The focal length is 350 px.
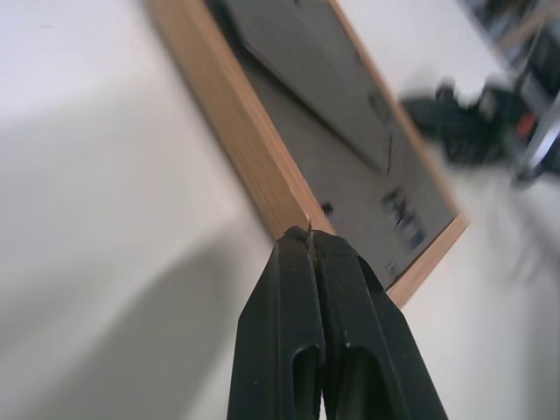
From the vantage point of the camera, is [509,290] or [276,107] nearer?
[276,107]

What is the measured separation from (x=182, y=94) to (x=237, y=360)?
112mm

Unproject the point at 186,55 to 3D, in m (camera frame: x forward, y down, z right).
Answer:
(0.128, -0.059, -0.035)

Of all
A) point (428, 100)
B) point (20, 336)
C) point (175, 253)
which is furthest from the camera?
point (428, 100)

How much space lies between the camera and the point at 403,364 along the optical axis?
0.057 m

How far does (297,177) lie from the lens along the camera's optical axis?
118mm

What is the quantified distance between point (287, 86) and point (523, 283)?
0.266 metres

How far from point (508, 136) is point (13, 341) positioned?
0.287m

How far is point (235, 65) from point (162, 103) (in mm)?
33

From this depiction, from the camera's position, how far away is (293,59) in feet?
0.461

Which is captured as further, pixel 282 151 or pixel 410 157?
pixel 410 157

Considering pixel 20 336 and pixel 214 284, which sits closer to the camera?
pixel 20 336

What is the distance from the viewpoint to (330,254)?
7.6cm

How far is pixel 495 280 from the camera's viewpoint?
0.818 ft

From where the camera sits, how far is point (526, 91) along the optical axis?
0.226 m

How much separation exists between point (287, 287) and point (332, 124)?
93 mm

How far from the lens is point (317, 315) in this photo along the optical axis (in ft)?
0.203

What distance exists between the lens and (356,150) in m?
0.150

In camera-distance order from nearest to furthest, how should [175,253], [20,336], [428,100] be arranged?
[20,336] → [175,253] → [428,100]

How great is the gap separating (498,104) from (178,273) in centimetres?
25.0

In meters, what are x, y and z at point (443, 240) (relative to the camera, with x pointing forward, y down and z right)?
(0.174, 0.015, 0.083)

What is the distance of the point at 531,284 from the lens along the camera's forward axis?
28.5cm

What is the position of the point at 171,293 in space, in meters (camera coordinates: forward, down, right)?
(0.102, 0.024, -0.032)
